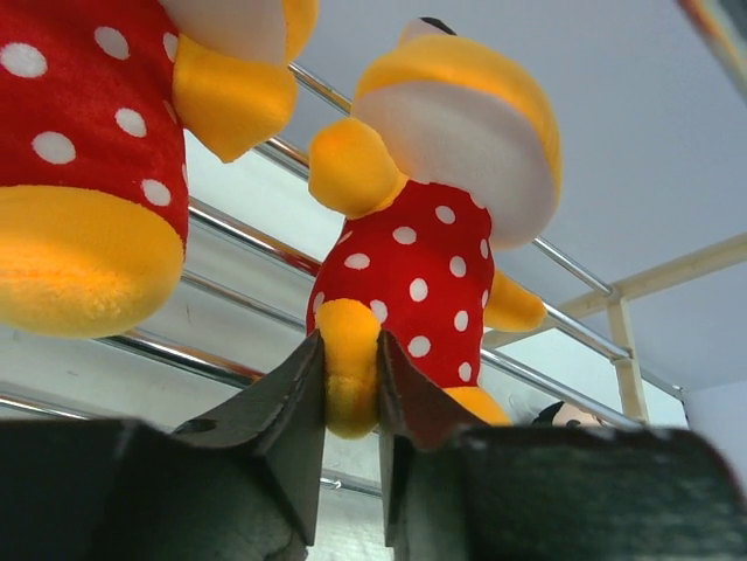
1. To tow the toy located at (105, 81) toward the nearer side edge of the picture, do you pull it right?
no
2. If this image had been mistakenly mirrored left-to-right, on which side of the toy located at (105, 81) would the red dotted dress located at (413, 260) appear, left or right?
left
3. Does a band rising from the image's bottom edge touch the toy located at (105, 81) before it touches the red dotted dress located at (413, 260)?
no
